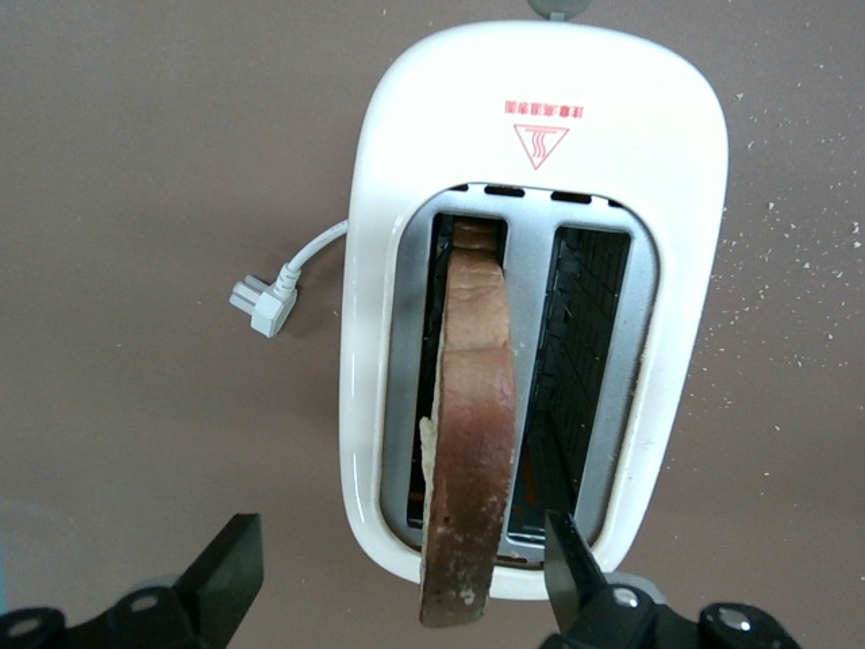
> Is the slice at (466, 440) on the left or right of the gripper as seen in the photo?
Right.
